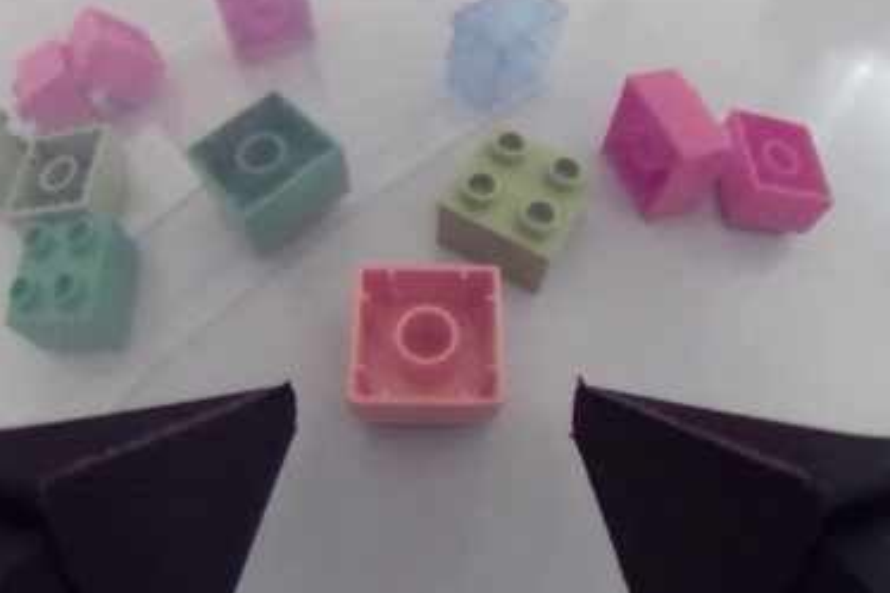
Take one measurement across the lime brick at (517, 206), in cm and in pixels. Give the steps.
Actual size ≈ 3.0 cm
Edges: (458, 176), (568, 233)
Apparent size = √((568 - 458)² + (233 - 176)²) = 124 px
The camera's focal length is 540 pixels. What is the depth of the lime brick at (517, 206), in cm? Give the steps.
Distance from the camera = focal length × actual size / apparent size = 540 × 3.0 / 124 = 13.1 cm
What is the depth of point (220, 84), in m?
0.179
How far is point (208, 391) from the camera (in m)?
0.126
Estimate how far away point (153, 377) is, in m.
0.127
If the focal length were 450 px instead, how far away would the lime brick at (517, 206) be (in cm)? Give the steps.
Distance from the camera = focal length × actual size / apparent size = 450 × 3.0 / 124 = 10.9 cm
